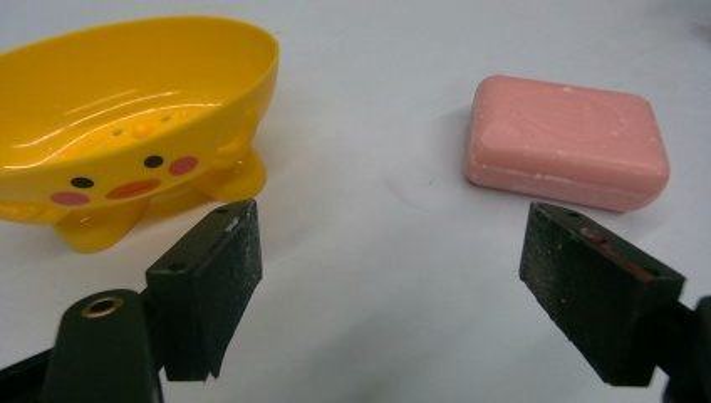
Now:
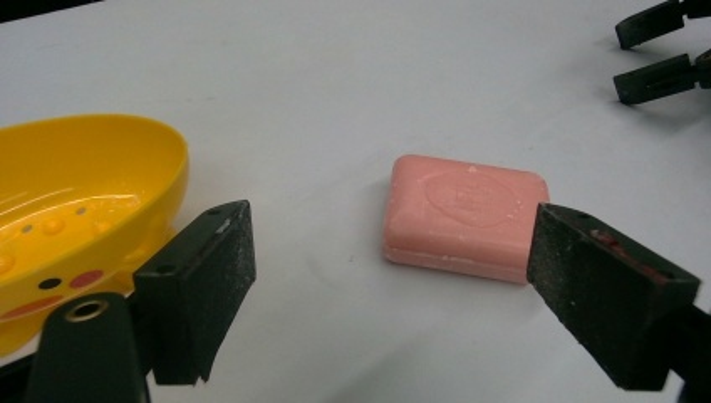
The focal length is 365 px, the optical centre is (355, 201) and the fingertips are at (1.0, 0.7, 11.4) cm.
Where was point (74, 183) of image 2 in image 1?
[159, 90]
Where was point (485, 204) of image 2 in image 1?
[585, 121]
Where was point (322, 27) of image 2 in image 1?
out of view
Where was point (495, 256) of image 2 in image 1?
[597, 173]
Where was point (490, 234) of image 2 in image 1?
[592, 150]
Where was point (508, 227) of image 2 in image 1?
[613, 143]
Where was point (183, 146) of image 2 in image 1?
[274, 47]
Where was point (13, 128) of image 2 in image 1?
[108, 27]
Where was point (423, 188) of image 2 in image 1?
[515, 105]
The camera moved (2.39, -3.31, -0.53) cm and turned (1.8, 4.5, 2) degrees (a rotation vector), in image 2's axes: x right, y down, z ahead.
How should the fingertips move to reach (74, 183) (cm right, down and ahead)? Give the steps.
Match in image 1: (159, 90)
Lens distortion: small
Corrected for the turn = (159, 90) rotated by (-1.8, -4.5, -2) degrees = (119, 105)
Disparity in y = 105 - 183 = -78 px
Pixels from centre = 105 - 201 = -96 px
Depth = (focal length * move down - pixels from centre * move ahead) / disparity = (365 * (-3.31) - (-96) * (-0.53)) / (-78) = (-1208.15 - 50.88) / (-78) = -1259.03 / (-78) = 16.1 cm
Right of the camera = (x - centre x) * depth / focal length = (74 - 355) * 16.1 / 365 = -12.4 cm
Down from the camera = (y - centre y) * depth / focal length = (183 - 201) * 16.1 / 365 = -0.8 cm
From the fingertips = (right, down, depth) - fingertips = (-12.4, -0.8, 16.1) - (1.0, 0.7, 11.4) = (-13.4, -1.5, 4.7) cm
Would the fingertips close on that exact spot? no
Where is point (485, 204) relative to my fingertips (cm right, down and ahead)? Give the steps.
Match in image 1: (585, 121)
Lens distortion: small
Corrected for the turn = (585, 121) rotated by (-1.8, -4.5, -2) degrees = (543, 129)
Disparity in y = 129 - 204 = -75 px
Pixels from centre = 129 - 201 = -72 px
Depth = (focal length * move down - pixels from centre * move ahead) / disparity = (365 * (-3.31) - (-72) * (-0.53)) / (-75) = (-1208.15 - 38.16) / (-75) = -1246.31 / (-75) = 16.6 cm
Right of the camera = (x - centre x) * depth / focal length = (485 - 355) * 16.6 / 365 = 5.9 cm
Down from the camera = (y - centre y) * depth / focal length = (204 - 201) * 16.6 / 365 = 0.1 cm
From the fingertips = (right, down, depth) - fingertips = (5.9, 0.1, 16.6) - (1.0, 0.7, 11.4) = (4.9, -0.6, 5.2) cm
Would the fingertips close on that exact spot? no
